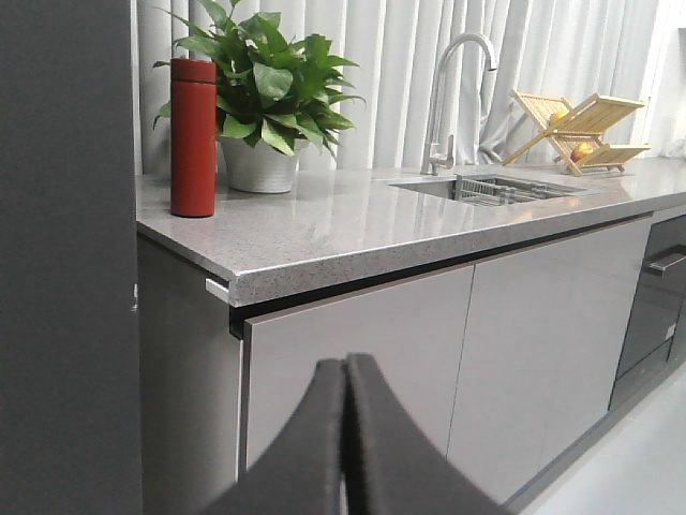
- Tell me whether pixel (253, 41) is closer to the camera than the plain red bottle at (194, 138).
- No
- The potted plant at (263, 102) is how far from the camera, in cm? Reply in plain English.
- From the lens, the potted plant at (263, 102) is about 100.1 centimetres away.
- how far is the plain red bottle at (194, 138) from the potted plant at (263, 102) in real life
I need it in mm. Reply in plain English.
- The distance of the potted plant at (263, 102) from the plain red bottle at (194, 138) is about 224 millimetres.
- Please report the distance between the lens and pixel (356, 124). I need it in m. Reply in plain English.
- Pixel (356, 124) has a depth from the camera of 1.597 metres.
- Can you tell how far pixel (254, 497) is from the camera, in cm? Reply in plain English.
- Along the camera's viewing axis, pixel (254, 497) is 6.5 centimetres out.
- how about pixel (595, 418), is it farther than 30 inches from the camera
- Yes
